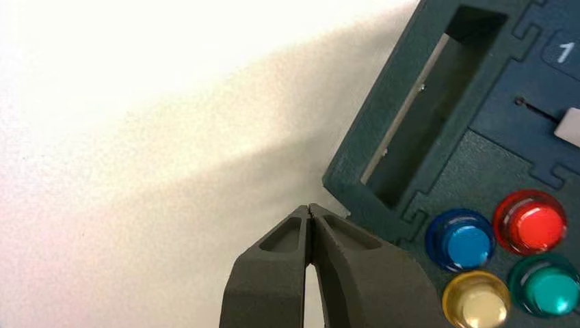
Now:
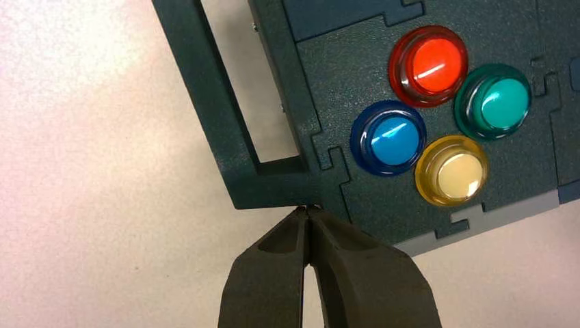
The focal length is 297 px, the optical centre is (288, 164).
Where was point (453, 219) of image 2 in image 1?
out of view
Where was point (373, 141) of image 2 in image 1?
moved
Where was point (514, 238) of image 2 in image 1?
out of view
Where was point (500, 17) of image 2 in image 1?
out of view
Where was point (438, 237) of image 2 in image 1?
out of view
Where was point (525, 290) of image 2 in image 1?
out of view
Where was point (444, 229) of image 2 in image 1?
out of view
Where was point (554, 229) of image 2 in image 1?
out of view
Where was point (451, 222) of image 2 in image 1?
out of view
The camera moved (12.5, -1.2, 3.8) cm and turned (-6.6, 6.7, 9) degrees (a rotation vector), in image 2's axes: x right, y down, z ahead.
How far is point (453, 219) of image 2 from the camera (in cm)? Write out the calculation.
Same point in image 1: out of view, so can't triangulate
Depth by eye ~ 13.1 cm
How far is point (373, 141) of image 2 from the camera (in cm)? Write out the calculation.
Same point in image 1: it moved, so can't triangulate
Depth by eye ~ 11.5 cm
